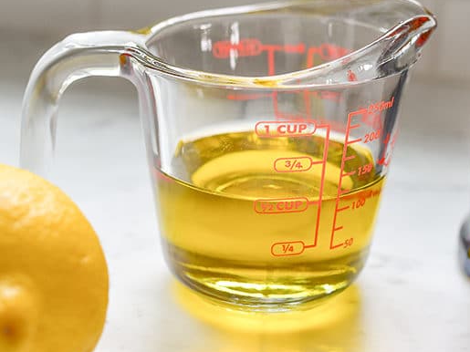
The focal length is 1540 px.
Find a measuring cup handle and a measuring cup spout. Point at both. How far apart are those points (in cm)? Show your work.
Measuring cup handle: at (58, 80), depth ≈ 50.0 cm
Measuring cup spout: at (379, 50), depth ≈ 50.0 cm
Offset in the image plane ≈ 10.4 cm
Depth offset = 50.0 - 50.0 = 0.0 cm
Straight-line distance = sqrt(offset in the image plane^2 + depth offset^2) = sqrt(10.4^2 + 0.0^2) = 10.4 cm
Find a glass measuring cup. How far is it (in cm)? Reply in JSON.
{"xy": [255, 136], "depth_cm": 51.0}
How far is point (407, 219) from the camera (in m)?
0.585
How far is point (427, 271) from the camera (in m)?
0.546
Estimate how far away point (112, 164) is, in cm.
61.8
